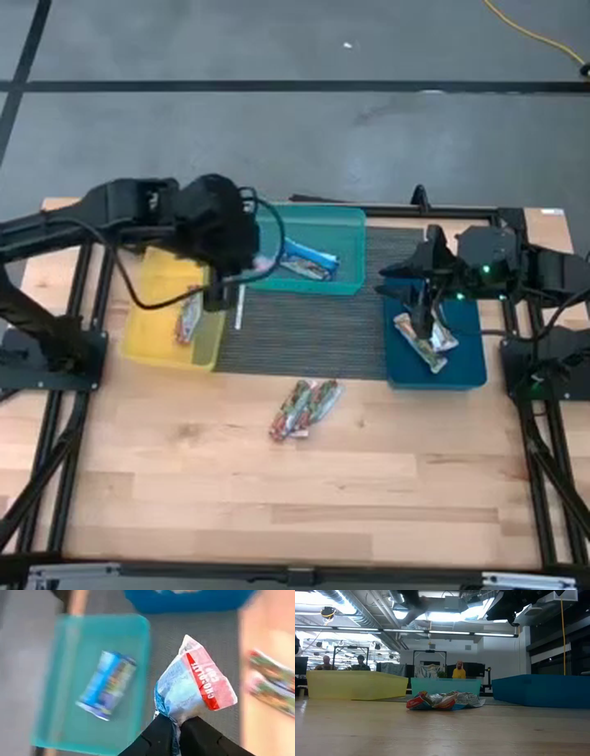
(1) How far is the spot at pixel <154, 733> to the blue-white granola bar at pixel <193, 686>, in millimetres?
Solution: 27 mm
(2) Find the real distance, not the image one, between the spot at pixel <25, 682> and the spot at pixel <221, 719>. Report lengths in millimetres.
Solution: 1414 mm
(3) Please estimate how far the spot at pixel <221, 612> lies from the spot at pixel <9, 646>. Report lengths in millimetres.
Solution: 1601 mm
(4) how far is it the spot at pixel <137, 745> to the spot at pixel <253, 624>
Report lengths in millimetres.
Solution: 442 mm
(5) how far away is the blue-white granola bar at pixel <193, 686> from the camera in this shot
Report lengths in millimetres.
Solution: 89 mm
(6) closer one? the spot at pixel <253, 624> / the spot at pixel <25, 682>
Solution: the spot at pixel <253, 624>
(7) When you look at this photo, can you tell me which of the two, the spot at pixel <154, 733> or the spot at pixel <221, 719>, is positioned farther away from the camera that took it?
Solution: the spot at pixel <221, 719>
